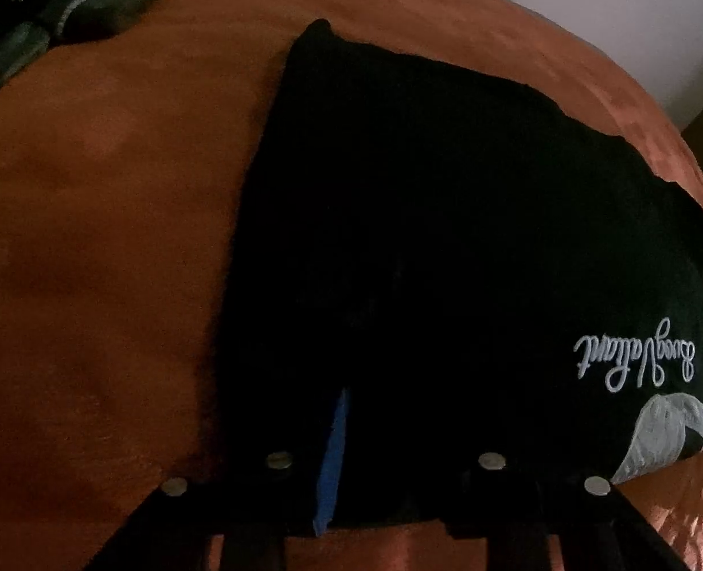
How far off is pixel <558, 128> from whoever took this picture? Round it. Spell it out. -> Twenty-three centimetres
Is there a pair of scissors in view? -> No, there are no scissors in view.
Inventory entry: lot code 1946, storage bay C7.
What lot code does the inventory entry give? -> Lot code 1946
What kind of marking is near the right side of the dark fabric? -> There is pale cursive lettering that appears upside down, next to a grey shape.
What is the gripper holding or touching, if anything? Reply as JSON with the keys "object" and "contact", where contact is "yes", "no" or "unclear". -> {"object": "black cloth item", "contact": "unclear"}
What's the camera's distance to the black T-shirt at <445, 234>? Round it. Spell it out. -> Sixteen centimetres
